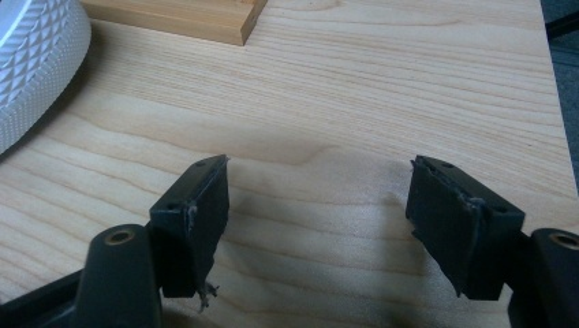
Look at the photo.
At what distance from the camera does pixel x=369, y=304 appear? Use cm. About 9.3 cm.
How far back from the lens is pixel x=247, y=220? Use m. About 0.107 m.
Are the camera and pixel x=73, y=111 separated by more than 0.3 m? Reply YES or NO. NO.
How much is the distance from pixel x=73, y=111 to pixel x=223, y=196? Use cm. About 9.7 cm.
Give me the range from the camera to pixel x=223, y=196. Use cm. About 8.8 cm.
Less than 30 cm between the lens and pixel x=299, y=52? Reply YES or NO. YES.
